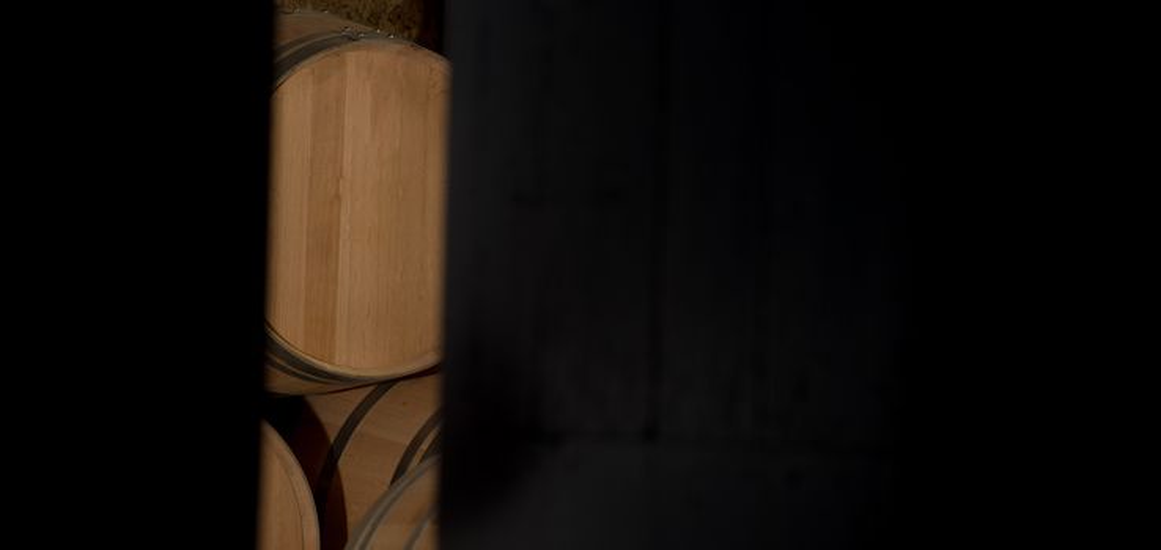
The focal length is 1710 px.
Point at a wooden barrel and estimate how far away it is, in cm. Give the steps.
Location: (354, 205)
Endpoints: (351, 384), (357, 25)
Apparent span = √((357 − 351)² + (384 − 25)²) = 359 px
Physical span ≈ 60.0 cm
Distance from the camera = focal length × physical span ÷ apparent span = 1710 × 60.0 ÷ 359 = 285.8 cm
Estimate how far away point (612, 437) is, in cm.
194.8
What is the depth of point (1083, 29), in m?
1.933
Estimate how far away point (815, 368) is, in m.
1.946
